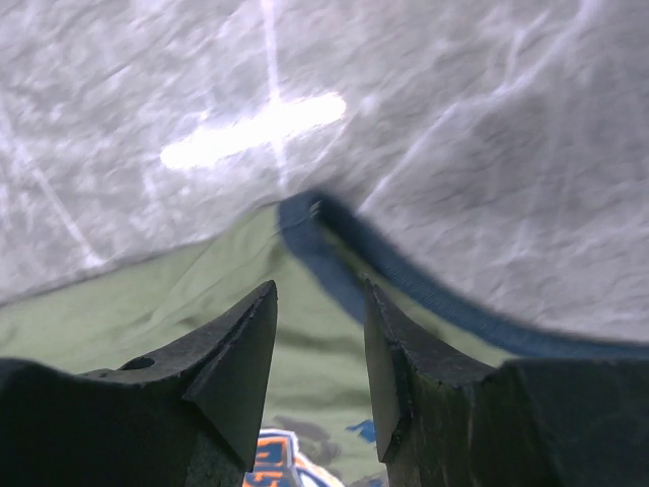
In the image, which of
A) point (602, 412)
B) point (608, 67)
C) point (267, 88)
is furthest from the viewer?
point (267, 88)

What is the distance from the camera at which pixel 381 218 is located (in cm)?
18.5

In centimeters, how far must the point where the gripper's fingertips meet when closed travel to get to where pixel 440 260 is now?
6.7

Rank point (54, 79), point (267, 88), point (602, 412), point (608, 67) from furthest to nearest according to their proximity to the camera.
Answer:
point (54, 79) > point (267, 88) > point (608, 67) > point (602, 412)

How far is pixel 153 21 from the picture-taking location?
175mm

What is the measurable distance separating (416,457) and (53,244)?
10.02 inches

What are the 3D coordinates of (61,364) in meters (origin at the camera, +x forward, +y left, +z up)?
(0.279, 0.192, -0.087)

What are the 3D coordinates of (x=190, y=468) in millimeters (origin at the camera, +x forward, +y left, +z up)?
(70, 25, -40)

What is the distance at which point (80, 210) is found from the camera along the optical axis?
8.81 inches

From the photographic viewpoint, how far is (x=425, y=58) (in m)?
0.156

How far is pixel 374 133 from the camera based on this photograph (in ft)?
0.561

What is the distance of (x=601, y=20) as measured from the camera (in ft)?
0.456

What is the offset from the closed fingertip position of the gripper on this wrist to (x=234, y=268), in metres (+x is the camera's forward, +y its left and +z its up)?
(0.065, 0.047, 0.004)

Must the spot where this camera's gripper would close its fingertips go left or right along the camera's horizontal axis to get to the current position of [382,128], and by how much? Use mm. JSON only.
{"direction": "right", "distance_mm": 27}

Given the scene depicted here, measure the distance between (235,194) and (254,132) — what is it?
3.2 centimetres

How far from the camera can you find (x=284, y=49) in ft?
0.547

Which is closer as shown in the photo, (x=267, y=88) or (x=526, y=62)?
(x=526, y=62)

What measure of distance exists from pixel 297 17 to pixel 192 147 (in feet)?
0.255

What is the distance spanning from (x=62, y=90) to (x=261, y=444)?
0.234 m

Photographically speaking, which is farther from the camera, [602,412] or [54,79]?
[54,79]

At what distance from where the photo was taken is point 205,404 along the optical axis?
7.0cm

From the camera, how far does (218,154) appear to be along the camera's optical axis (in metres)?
0.191

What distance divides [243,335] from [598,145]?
0.150 metres

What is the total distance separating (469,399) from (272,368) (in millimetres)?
206

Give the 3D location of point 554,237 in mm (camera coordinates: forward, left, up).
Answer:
(170, -95, 1)

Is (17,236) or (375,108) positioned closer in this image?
(375,108)

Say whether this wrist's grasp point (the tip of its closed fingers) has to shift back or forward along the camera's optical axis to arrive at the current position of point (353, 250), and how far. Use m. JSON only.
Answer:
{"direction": "forward", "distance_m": 0.043}
